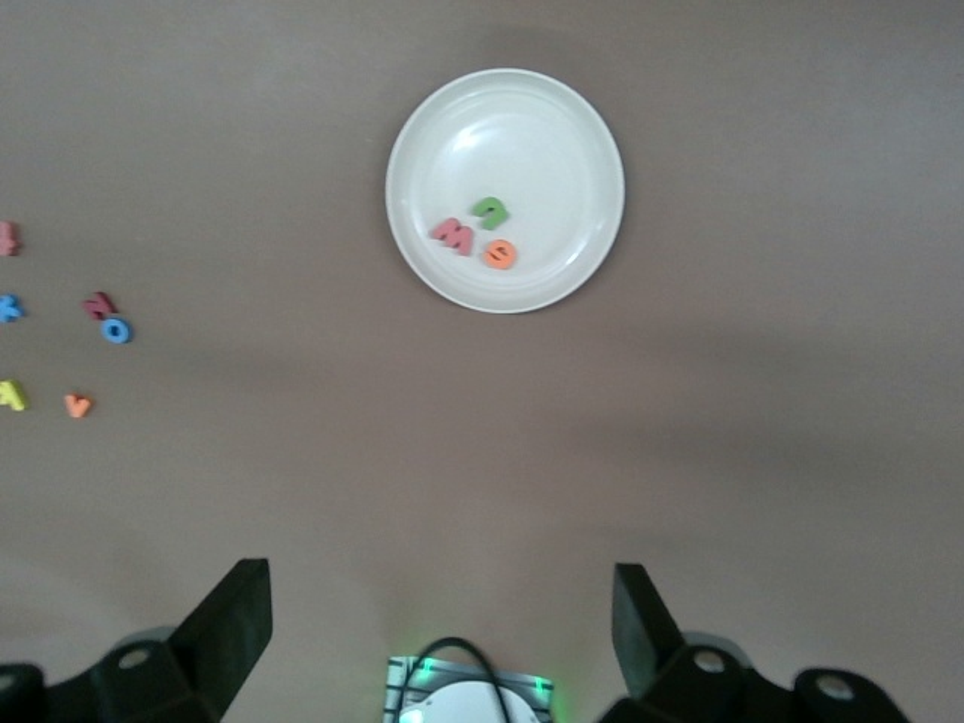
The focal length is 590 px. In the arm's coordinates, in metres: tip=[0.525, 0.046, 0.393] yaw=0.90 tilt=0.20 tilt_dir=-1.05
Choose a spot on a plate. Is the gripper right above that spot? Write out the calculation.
Plate: pixel (437, 137)
Spot straight below the gripper: (499, 307)
Offset right in the picture ~ -0.053 m
Offset up in the picture ~ 0.144 m
Picture right, in the arm's axes = (cos(yaw), sin(yaw)) = (cos(0.90), sin(0.90)) = (0.622, 0.783)
Picture up, in the arm's axes = (-sin(yaw), cos(yaw)) = (-0.783, 0.622)
Move = offset right * picture right + offset up * picture up = -0.053 * (0.622, 0.783) + 0.144 * (-0.783, 0.622) = (-0.146, 0.048) m
Target = tip + move = (0.525, 0.046) + (-0.146, 0.048) = (0.379, 0.094) m
Length of the move = sqrt((-0.146)**2 + 0.048**2) = 0.154 m
Lined up (within 0.02 m)? 0.154 >= 0.02, so no
